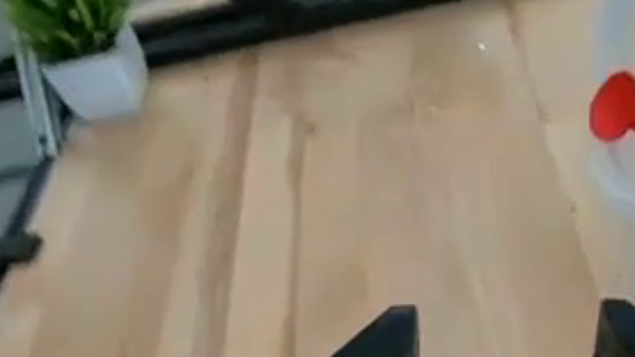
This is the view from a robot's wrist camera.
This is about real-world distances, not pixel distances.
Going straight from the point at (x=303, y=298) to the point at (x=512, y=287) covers 14 centimeters.
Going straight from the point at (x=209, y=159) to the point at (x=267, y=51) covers 16 centimeters.
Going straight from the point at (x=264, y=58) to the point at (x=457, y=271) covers 35 centimeters.
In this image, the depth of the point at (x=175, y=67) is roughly 76 centimeters.
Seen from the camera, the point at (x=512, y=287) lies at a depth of 45 centimeters.
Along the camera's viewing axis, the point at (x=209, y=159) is 63 centimeters out.
